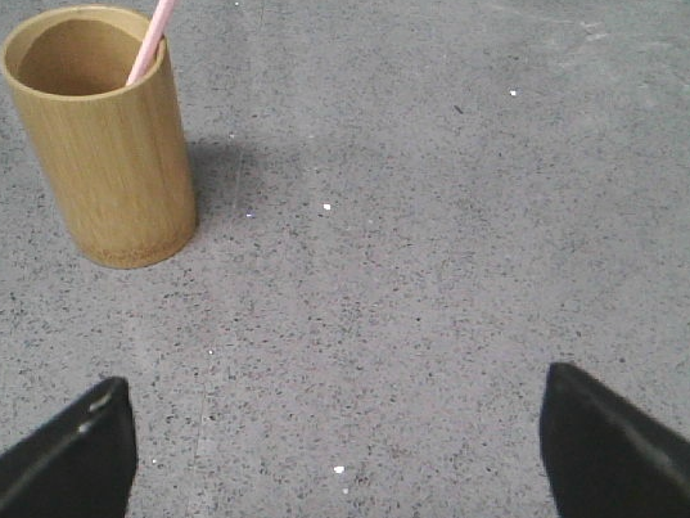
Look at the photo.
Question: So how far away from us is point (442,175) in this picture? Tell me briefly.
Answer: Relative to the camera, point (442,175) sits at a depth of 0.463 metres.

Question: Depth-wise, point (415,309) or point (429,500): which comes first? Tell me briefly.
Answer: In the depth comparison of point (415,309) and point (429,500), the closer one is point (429,500).

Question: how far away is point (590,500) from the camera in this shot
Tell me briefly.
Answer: The camera is separated from point (590,500) by 0.099 metres.

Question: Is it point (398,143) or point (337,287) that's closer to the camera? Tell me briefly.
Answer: Of point (398,143) and point (337,287), the shallower in depth is point (337,287).

